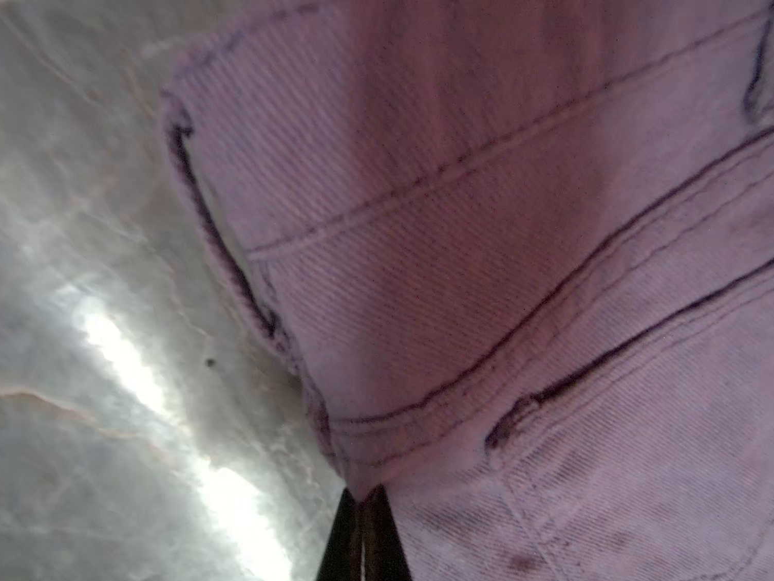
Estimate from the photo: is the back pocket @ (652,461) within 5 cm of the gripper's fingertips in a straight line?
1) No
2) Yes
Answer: 1
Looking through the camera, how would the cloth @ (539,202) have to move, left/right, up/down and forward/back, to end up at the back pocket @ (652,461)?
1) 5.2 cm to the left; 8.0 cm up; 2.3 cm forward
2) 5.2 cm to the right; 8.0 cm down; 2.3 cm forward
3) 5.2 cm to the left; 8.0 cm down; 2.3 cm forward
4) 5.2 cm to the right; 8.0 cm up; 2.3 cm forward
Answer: 2
